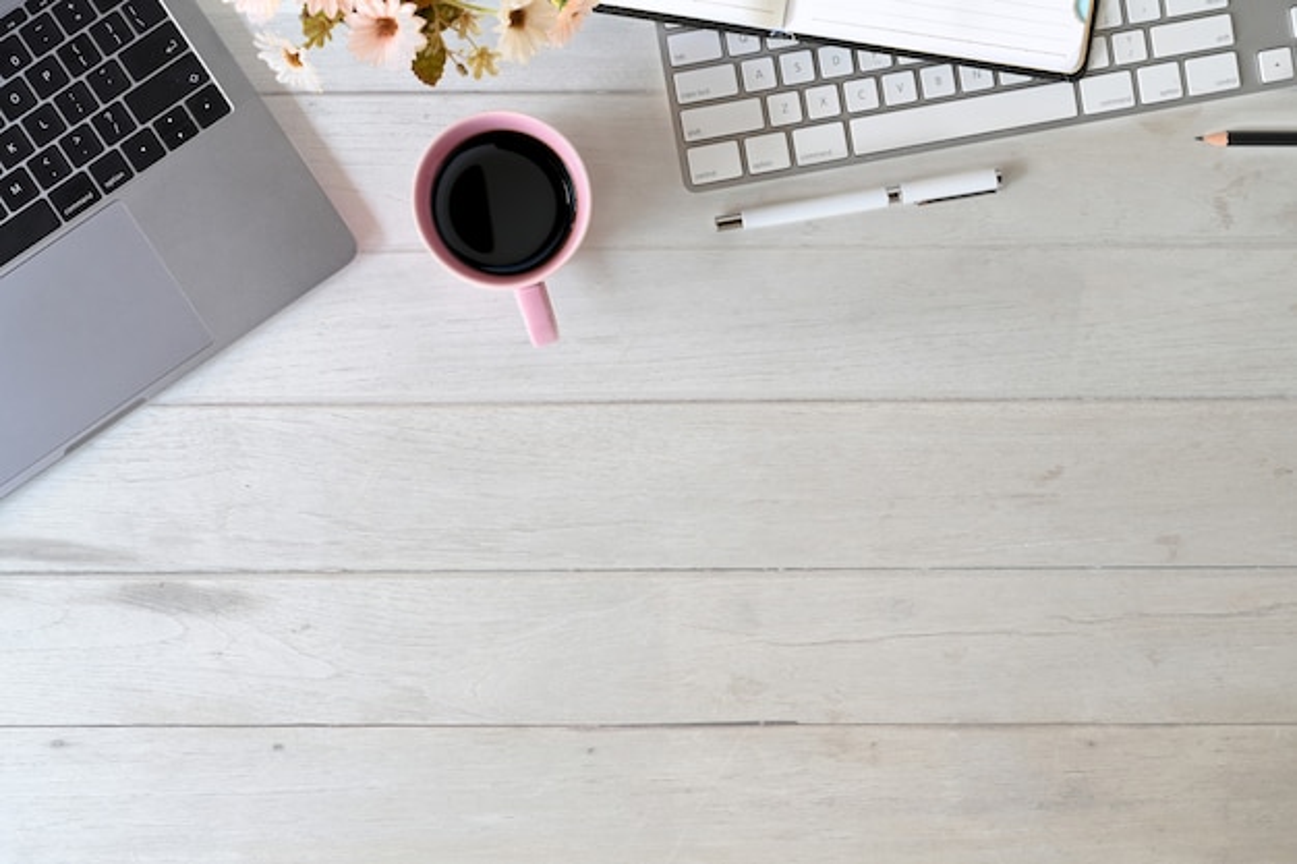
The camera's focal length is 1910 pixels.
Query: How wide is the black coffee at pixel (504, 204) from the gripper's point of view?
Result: About 6.9 centimetres.
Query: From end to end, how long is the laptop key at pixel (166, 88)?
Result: About 4.0 centimetres.
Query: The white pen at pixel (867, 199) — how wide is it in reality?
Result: About 0.9 centimetres.
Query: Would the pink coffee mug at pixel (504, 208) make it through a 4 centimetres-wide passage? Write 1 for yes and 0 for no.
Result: 0
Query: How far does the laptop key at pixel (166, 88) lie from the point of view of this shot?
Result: About 90.4 centimetres.
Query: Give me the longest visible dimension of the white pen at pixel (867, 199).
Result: About 13.9 centimetres.
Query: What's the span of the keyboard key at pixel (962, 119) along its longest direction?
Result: About 10.9 centimetres.
